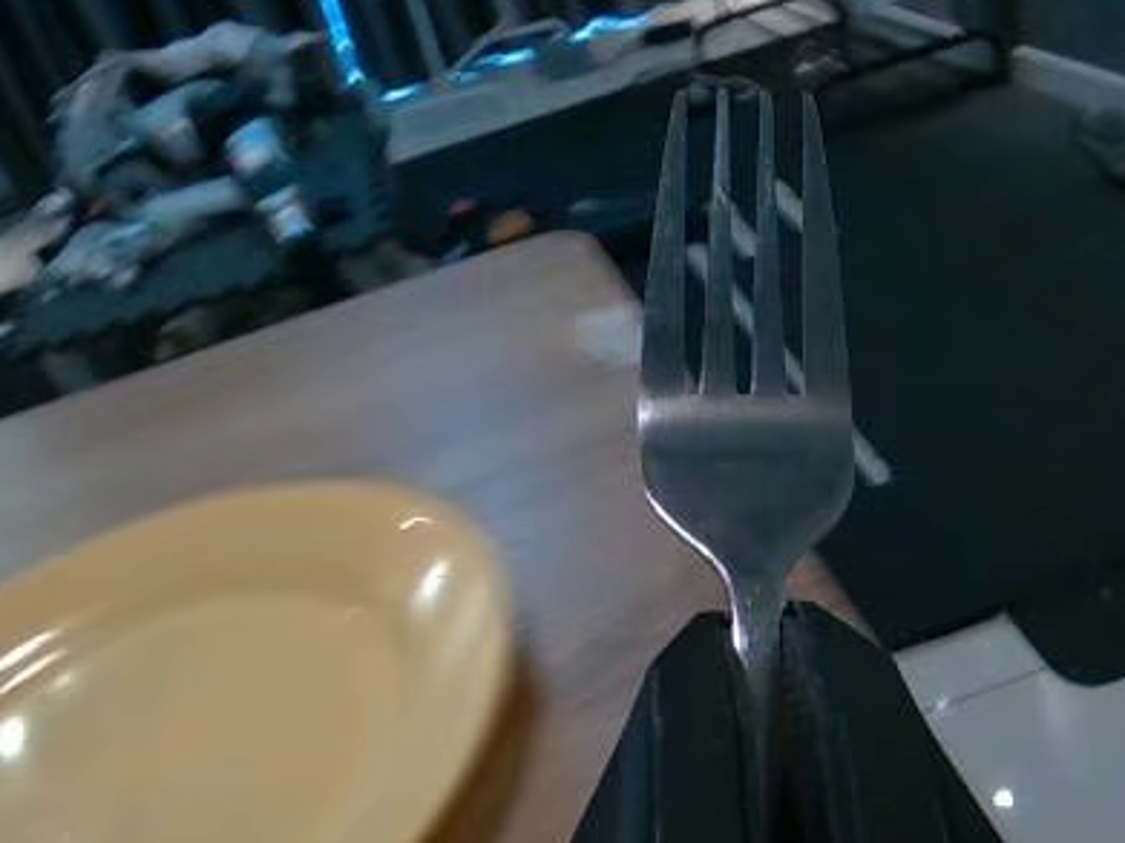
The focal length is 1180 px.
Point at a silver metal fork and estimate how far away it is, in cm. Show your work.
Location: (746, 473)
Opposite edges: (640, 408), (847, 408)
Span in pixels = 847 - 640 = 207 px
Actual span: about 2.2 cm
Distance from the camera = focal length * actual span / span in pixels = 1180 * 2.2 / 207 = 12.5 cm
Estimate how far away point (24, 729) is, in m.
0.27
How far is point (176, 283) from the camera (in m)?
1.44
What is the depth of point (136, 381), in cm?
48.1
